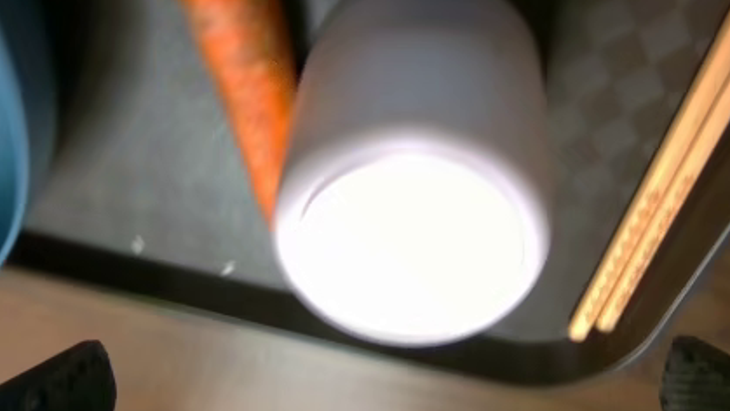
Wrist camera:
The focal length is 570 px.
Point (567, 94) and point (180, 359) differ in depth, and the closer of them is point (567, 94).
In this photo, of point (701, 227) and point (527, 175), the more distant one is point (701, 227).
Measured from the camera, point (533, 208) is 4.2 in away.
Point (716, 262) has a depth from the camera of 8.2 in.
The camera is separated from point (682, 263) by 8.1 in.
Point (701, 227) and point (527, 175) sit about 5.1 in from each other.
